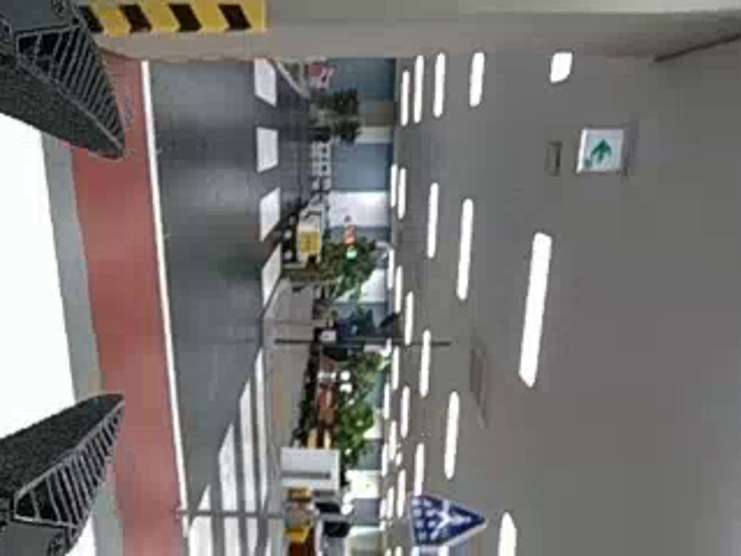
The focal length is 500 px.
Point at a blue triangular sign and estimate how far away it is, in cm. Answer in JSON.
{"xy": [448, 524], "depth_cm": 313.8}
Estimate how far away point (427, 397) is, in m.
8.839
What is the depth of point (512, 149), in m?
4.712
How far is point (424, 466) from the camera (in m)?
8.788
